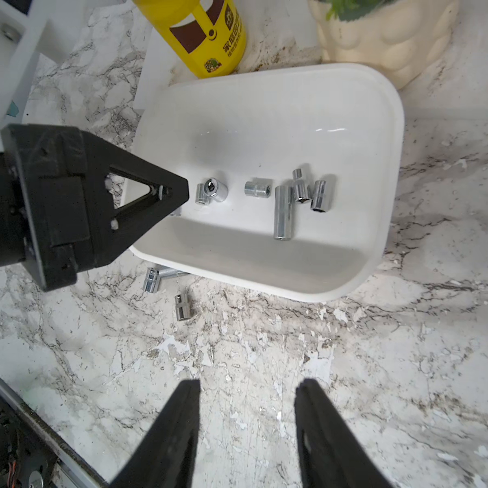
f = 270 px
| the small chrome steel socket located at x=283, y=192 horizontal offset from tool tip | Right 4.0 centimetres. |
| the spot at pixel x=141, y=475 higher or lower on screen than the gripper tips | Lower. |
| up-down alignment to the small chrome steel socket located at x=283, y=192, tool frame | Up 1.1 centimetres. |
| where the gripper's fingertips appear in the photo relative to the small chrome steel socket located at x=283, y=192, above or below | Below. |
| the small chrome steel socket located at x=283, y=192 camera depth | 26.1 centimetres. |
